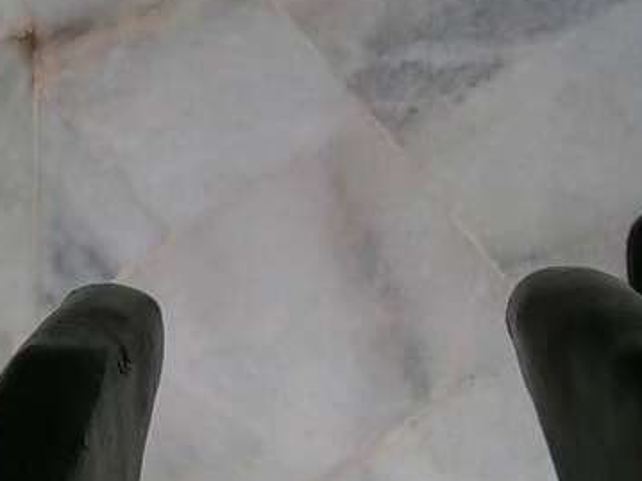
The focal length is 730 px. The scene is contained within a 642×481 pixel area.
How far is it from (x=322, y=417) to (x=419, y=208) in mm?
218

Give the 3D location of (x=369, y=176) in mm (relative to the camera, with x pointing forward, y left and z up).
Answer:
(669, -44, 59)

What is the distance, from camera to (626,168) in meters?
0.619

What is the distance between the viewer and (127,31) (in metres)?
0.716

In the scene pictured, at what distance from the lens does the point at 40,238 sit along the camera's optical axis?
757 mm

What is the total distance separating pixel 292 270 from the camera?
0.685 m

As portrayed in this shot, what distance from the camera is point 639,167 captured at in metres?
0.616

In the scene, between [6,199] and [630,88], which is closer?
[630,88]

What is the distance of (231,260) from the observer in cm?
69.9

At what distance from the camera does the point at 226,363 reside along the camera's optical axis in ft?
2.315

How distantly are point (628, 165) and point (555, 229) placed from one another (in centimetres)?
7.9

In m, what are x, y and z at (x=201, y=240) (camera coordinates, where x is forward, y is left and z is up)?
(0.707, 0.118, 0.000)

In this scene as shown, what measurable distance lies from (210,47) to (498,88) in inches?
10.71

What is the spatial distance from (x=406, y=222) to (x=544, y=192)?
122 millimetres

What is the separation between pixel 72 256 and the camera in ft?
2.447

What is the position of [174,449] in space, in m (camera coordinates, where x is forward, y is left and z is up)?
(0.728, 0.151, -0.215)

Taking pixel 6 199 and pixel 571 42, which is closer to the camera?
pixel 571 42

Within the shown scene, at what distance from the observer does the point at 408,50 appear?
0.652 m

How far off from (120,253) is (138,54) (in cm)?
19.9

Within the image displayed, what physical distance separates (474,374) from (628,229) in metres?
0.181
